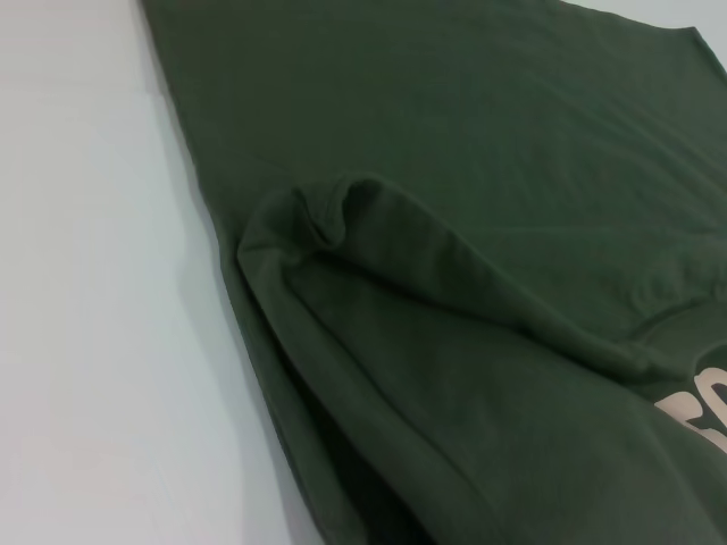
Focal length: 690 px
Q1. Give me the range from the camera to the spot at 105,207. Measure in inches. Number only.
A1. 10.0

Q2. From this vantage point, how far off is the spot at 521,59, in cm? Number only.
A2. 45.5

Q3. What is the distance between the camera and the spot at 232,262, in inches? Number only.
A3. 10.2

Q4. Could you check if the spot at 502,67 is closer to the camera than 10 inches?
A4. no

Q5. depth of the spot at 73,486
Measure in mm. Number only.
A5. 194

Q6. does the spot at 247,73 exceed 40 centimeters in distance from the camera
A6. no

